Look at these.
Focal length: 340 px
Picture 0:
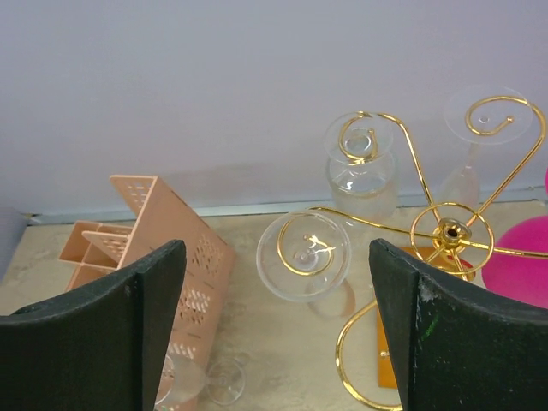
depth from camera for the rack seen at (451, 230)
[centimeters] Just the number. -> 24.3
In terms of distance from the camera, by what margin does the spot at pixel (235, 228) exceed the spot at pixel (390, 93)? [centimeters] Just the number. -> 25.1
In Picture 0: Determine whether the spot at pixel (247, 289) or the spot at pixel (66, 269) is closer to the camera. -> spot at pixel (247, 289)
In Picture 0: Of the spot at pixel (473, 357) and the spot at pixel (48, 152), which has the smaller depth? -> spot at pixel (473, 357)
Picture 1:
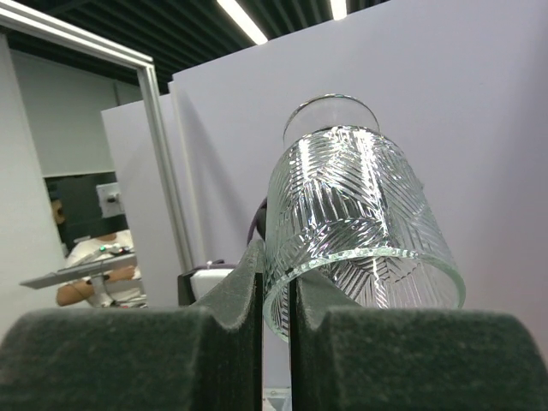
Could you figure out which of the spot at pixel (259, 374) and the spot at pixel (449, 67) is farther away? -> spot at pixel (449, 67)
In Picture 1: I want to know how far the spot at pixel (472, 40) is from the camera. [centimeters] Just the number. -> 66.8
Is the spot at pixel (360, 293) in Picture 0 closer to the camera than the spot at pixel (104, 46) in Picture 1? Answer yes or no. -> Yes.
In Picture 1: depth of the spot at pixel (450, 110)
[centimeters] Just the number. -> 70.3
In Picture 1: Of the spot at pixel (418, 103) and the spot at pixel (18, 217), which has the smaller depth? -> spot at pixel (418, 103)
